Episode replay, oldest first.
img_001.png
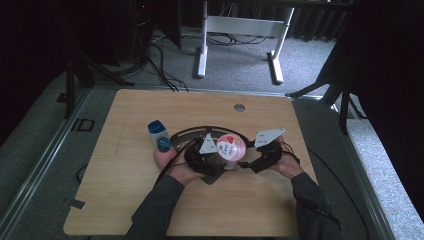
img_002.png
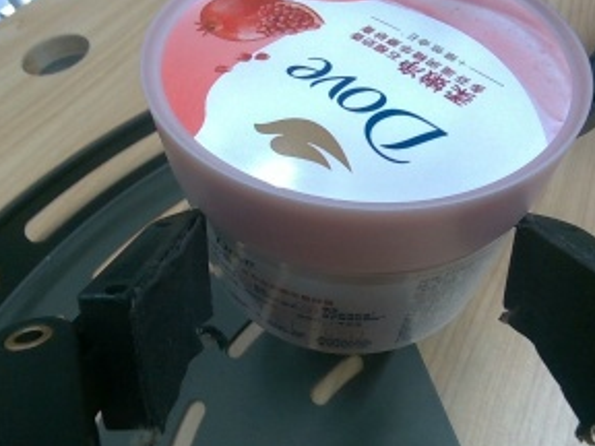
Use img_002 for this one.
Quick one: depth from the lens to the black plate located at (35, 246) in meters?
0.216 meters

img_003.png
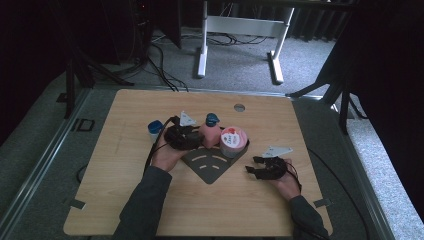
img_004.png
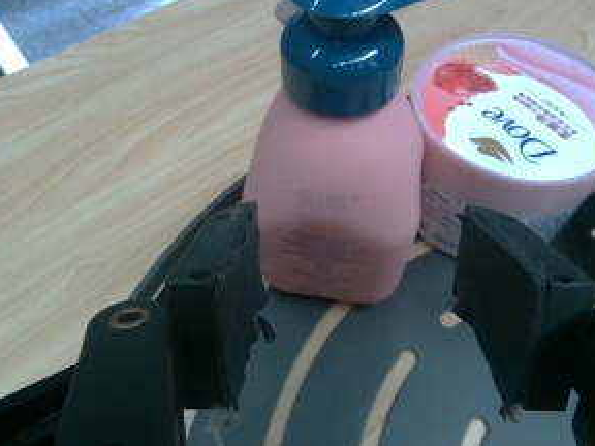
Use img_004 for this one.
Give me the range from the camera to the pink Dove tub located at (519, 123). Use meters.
0.189 meters

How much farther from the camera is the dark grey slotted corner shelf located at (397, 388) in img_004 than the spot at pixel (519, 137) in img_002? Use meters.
0.126 meters

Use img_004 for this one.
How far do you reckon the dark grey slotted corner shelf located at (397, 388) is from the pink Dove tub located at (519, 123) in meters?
0.129 meters

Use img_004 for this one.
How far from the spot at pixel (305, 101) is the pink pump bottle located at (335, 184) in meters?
0.029 meters

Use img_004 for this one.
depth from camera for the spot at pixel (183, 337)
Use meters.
0.076 meters

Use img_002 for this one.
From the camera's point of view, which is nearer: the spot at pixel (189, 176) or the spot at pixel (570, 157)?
the spot at pixel (189, 176)

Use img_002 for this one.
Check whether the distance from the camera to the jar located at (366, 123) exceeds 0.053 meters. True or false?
true

